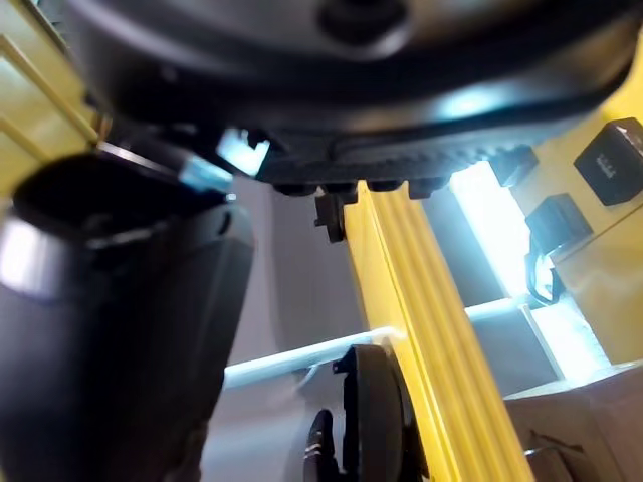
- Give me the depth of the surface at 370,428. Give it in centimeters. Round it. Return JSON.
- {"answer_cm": 21}
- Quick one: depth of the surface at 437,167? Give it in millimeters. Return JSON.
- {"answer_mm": 73}
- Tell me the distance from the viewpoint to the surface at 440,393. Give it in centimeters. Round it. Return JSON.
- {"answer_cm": 19}
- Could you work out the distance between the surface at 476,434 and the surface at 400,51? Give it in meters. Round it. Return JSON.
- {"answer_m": 0.21}
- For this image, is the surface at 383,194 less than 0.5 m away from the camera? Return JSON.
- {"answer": true}
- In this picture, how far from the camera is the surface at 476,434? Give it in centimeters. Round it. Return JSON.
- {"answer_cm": 18}
